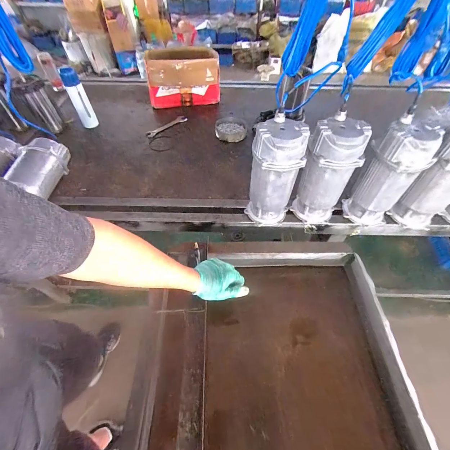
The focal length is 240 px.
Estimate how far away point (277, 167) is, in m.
0.62
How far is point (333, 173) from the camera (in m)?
0.63
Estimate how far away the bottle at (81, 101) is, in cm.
103.6
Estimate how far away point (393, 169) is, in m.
0.62
